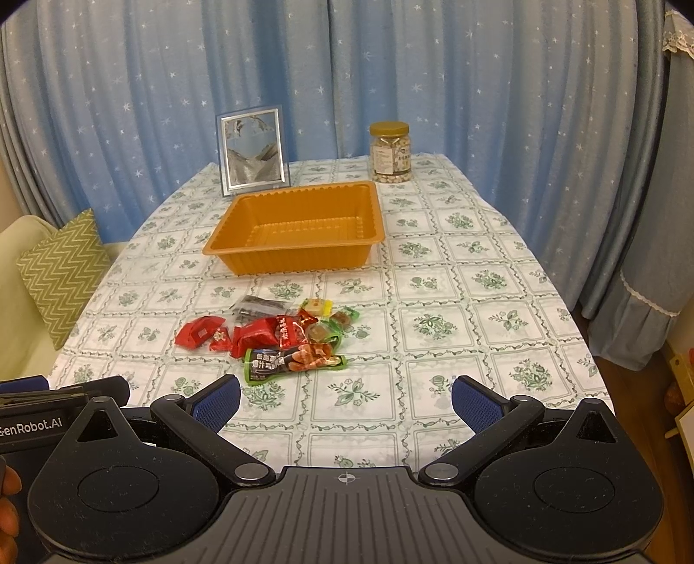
The distance from the camera to the spot at pixel (612, 332) is 106.2 centimeters.
The z-distance from the camera to the spot at pixel (334, 294) is 45.5 centimeters.
The 3D distance between the spot at pixel (523, 131) and the spot at pixel (612, 332) comes to 93.6 centimeters.
The spot at pixel (129, 452) lies at roughly 5.4 centimeters from the camera.
Measured from the camera, the closer of the spot at pixel (509, 109) and the spot at pixel (247, 259) is the spot at pixel (247, 259).
